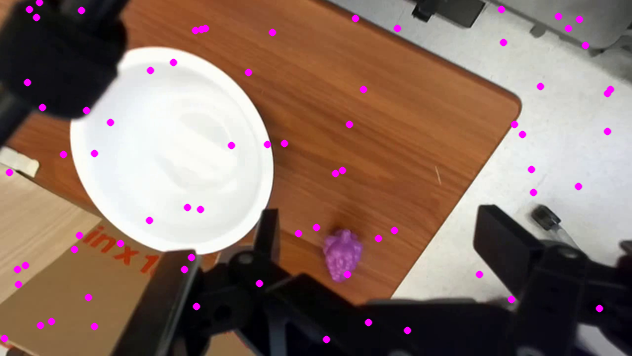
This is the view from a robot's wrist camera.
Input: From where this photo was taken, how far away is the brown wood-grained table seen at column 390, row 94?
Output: approx. 36.7cm
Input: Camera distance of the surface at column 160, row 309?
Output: approx. 9.2cm
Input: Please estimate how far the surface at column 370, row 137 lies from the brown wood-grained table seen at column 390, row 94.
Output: approx. 4.8cm
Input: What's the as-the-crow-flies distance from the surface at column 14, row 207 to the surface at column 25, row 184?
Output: approx. 3.4cm
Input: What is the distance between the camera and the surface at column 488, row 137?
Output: approx. 36.7cm
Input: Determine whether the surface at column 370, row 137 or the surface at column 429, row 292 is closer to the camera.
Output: the surface at column 370, row 137
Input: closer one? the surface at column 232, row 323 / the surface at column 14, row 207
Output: the surface at column 232, row 323
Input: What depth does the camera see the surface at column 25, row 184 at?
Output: approx. 46.5cm
